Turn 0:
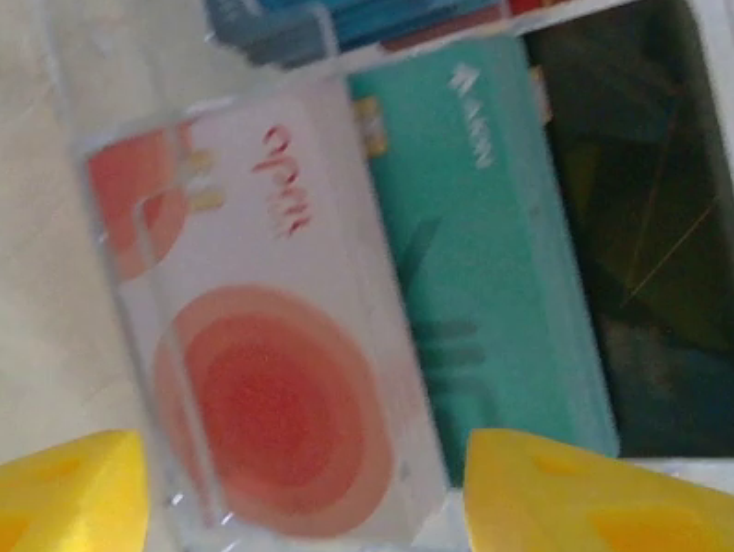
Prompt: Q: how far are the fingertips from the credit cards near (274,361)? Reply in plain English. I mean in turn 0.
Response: Estimated at 2 inches.

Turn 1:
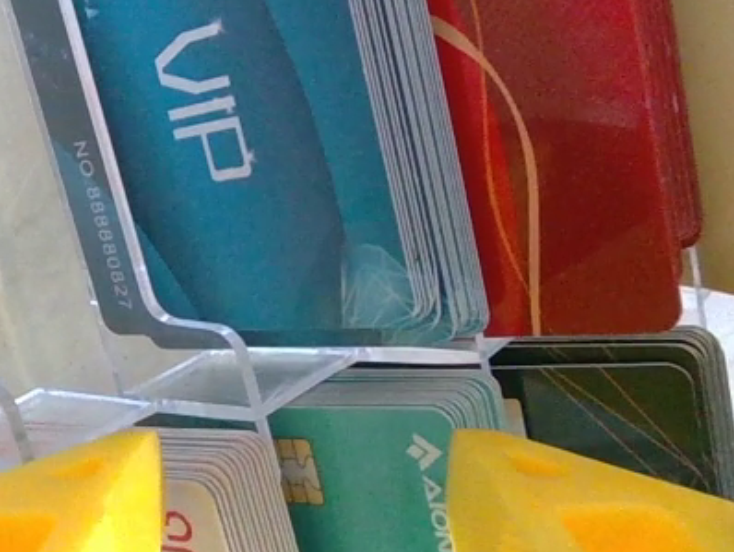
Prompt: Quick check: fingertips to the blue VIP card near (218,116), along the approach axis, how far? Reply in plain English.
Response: 1 inch more.

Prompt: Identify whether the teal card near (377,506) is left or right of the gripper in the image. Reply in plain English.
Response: Right, no doubt.

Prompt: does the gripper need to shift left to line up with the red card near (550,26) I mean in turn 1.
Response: Nope.

